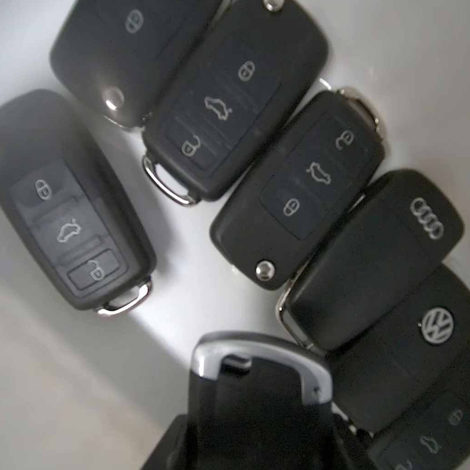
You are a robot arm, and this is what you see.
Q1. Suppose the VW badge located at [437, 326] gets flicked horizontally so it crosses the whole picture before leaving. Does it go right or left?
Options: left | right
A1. left

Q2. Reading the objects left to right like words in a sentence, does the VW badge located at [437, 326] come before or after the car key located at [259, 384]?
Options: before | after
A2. after

